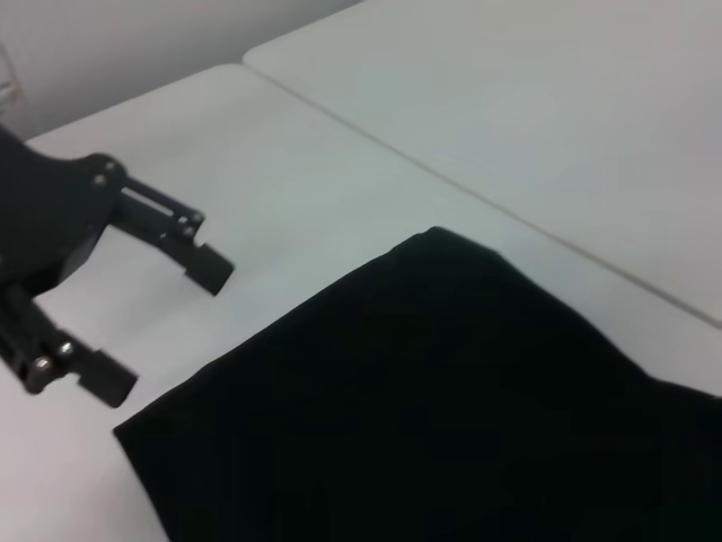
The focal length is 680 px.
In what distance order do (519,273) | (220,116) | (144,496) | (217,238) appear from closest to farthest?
(144,496) < (519,273) < (217,238) < (220,116)

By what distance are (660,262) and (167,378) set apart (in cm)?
30.2

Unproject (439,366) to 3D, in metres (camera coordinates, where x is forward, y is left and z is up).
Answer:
(0.378, -0.040, -0.052)

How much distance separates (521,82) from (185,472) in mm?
446

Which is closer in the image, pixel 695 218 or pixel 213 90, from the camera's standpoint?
pixel 695 218

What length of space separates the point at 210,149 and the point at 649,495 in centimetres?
45.2

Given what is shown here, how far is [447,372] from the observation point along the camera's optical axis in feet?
1.226

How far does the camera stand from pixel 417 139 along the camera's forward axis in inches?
22.41

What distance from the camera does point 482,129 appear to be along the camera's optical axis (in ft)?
1.862

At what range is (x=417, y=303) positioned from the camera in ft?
1.369

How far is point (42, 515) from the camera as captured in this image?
0.340m

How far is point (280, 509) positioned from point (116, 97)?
0.588 m

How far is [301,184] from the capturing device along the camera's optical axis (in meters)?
0.542

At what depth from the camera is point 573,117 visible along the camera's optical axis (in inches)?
22.03

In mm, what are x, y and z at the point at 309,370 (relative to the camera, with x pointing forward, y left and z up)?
(388, 33, -56)

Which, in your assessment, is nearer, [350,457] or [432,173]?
[350,457]

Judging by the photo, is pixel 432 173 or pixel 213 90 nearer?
pixel 432 173

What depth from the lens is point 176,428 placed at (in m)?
0.370

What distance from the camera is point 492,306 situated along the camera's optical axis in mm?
407

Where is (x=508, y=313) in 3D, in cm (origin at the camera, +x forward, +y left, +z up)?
(40.0, -8.2, -2.4)

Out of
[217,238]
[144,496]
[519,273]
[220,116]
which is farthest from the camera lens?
[220,116]

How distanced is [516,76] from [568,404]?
1.233ft

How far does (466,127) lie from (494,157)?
5.5cm
